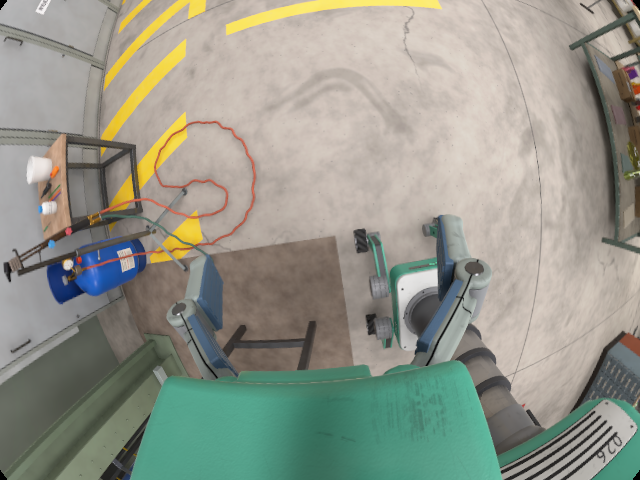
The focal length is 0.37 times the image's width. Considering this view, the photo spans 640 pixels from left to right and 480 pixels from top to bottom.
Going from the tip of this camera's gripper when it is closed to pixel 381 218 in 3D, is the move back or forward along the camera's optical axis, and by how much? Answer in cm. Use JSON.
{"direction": "forward", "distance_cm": 96.2}

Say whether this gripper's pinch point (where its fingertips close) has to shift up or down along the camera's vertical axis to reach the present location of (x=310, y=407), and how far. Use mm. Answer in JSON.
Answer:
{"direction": "down", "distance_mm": 24}

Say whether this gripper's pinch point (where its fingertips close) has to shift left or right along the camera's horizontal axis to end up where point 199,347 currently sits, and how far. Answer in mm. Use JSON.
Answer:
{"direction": "left", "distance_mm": 43}

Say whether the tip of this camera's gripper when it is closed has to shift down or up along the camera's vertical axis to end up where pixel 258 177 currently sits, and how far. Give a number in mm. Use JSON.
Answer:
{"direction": "up", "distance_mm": 310}

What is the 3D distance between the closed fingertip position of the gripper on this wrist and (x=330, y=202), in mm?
987

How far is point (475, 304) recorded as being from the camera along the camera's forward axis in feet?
0.231

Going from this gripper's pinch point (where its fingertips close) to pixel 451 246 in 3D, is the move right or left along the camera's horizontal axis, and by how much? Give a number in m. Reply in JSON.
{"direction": "right", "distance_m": 0.054}

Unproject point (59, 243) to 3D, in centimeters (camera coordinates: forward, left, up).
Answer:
(81.8, 159.5, -2.1)

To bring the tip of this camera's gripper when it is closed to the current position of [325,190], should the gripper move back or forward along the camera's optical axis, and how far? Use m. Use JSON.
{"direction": "forward", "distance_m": 0.960}

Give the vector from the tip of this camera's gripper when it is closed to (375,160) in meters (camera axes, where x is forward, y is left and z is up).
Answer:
(0.912, -0.257, 0.375)

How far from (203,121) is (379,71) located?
94.9cm

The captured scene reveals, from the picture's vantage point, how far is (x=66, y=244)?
2.866 ft

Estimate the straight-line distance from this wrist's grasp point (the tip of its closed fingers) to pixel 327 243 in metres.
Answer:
1.006

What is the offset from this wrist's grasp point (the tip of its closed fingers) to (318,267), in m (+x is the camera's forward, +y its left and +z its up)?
(1.033, 0.008, -0.128)

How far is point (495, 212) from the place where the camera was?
3.357 ft

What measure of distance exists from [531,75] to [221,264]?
7.399 ft

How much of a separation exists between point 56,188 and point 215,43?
1.166 m

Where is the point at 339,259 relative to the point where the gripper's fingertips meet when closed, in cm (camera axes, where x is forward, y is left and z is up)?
(101.8, -9.4, -8.8)

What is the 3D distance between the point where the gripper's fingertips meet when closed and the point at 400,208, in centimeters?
103.0

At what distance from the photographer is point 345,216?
3.616 feet
